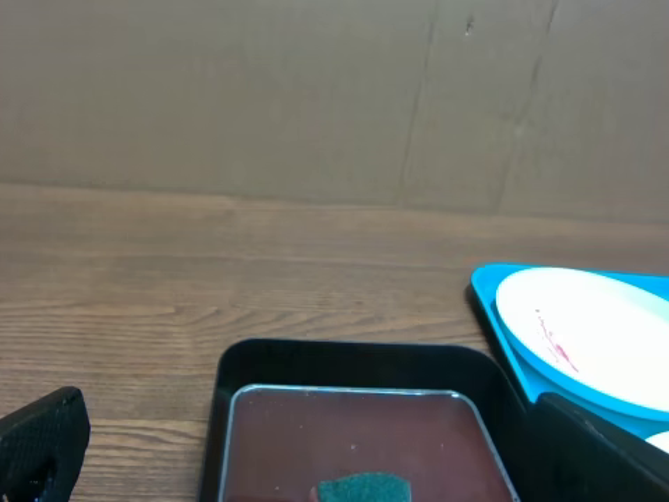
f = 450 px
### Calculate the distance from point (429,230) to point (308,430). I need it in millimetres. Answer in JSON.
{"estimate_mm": 356}

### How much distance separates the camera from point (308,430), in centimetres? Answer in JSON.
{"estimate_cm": 29.0}

